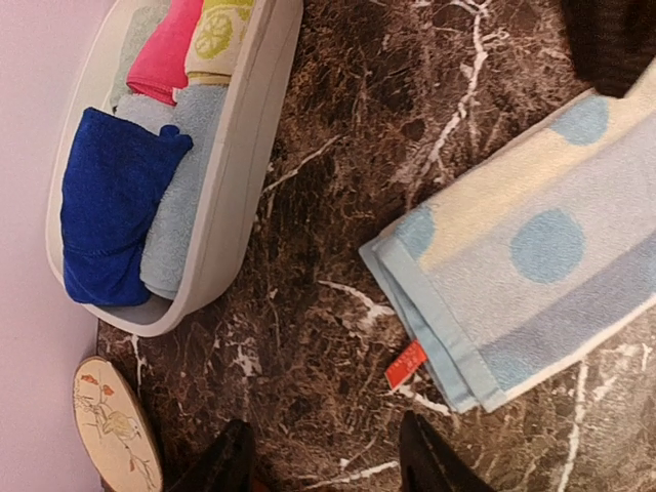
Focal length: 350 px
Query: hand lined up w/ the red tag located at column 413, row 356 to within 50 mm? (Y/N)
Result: N
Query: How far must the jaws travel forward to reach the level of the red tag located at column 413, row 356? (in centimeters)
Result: 9.6 cm
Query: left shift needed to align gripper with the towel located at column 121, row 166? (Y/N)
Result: Y
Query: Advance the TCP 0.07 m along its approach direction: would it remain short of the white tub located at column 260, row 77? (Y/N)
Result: Y
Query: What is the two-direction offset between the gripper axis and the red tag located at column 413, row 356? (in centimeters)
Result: right 5.4 cm; down 5.6 cm
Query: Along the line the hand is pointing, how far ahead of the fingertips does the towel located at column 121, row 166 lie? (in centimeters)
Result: 14.6 cm
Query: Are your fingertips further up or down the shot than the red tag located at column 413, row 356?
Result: down
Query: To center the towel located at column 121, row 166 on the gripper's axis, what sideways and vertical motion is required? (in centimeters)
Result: left 13.5 cm; up 5.3 cm
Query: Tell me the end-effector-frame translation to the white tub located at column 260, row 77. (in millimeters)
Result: left 43 mm; up 104 mm; forward 180 mm
